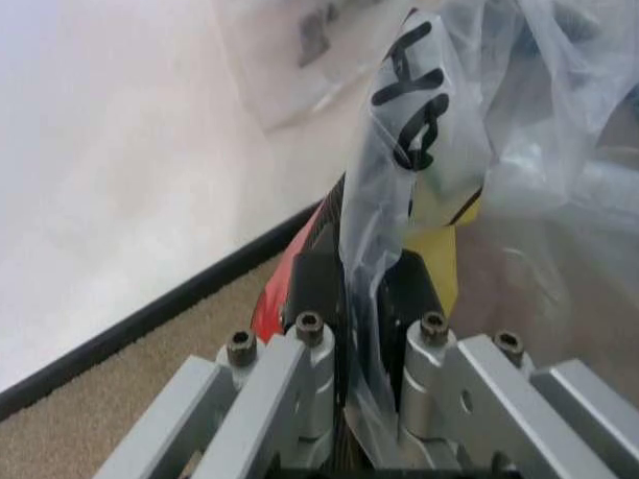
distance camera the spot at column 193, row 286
55.4 centimeters.

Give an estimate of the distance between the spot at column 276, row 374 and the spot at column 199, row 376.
1.7 centimeters.

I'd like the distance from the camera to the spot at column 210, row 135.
39.8 centimeters.

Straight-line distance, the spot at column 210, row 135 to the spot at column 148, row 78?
8.2 centimeters.

